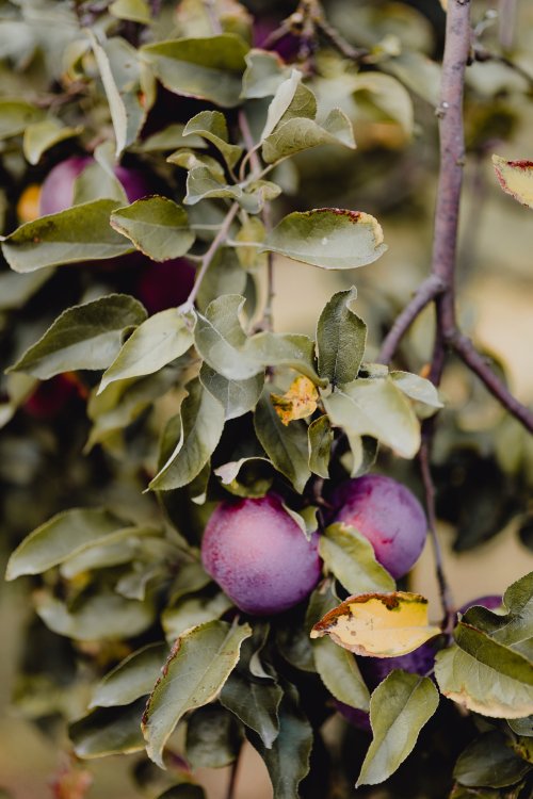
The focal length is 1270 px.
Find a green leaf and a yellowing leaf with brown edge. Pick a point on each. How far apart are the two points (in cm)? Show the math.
Green leaf: at (191, 679), depth ≈ 61.3 cm
Yellowing leaf with brown edge: at (378, 623), depth ≈ 60.0 cm
Gap across the image ≈ 9.4 cm
Depth gap = 61.3 − 60.0 = 1.3 cm
Total distance = √(gap across the image² + depth gap²) = √(9.4² + 1.3²) = 9.5 cm
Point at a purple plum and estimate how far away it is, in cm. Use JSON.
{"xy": [260, 555], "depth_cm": 63.0}
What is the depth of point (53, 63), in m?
0.806
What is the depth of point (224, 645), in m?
0.630
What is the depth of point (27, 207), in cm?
78.2
